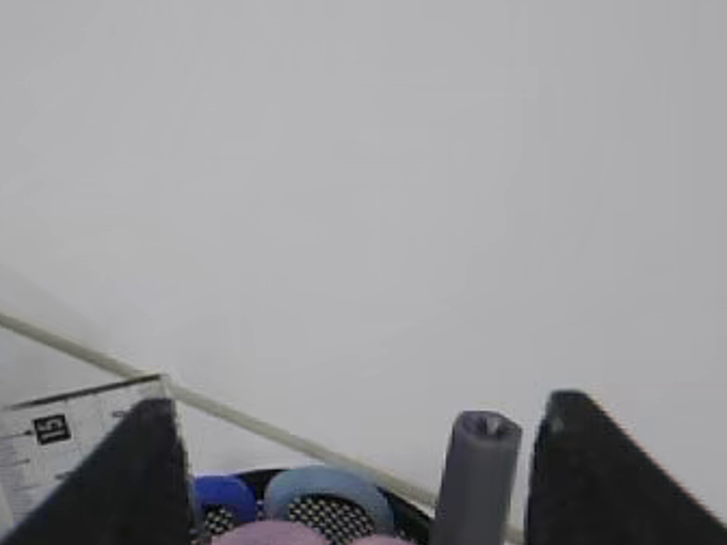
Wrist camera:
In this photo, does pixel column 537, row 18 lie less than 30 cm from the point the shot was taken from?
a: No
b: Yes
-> a: No
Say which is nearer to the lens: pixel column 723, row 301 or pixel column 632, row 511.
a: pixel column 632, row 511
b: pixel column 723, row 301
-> a: pixel column 632, row 511
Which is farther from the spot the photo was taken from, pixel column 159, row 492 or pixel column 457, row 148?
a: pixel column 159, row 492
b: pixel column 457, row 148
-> b: pixel column 457, row 148
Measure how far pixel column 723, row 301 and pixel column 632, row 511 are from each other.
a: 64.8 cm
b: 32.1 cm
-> b: 32.1 cm
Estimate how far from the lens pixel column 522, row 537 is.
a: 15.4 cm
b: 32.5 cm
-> b: 32.5 cm
